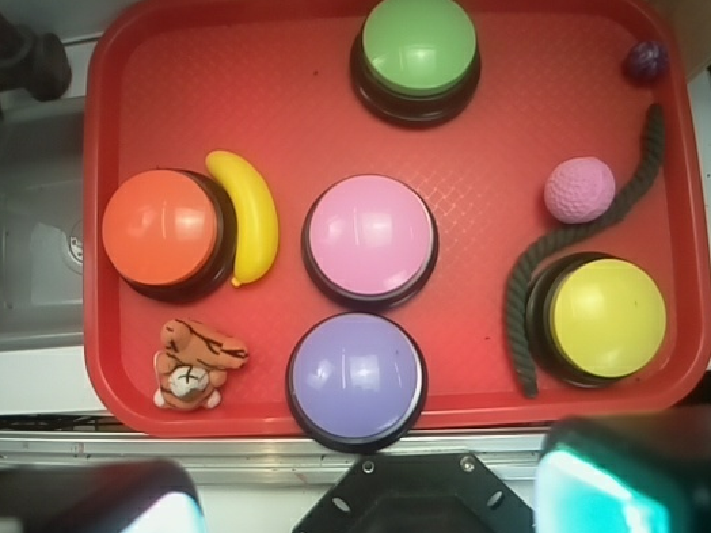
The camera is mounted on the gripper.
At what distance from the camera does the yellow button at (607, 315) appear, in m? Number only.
0.257

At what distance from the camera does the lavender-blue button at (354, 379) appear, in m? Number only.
0.254

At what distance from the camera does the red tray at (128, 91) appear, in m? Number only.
0.299

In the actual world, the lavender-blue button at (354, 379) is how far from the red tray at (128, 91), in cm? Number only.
25.7

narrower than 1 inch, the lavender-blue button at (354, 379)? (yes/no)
no

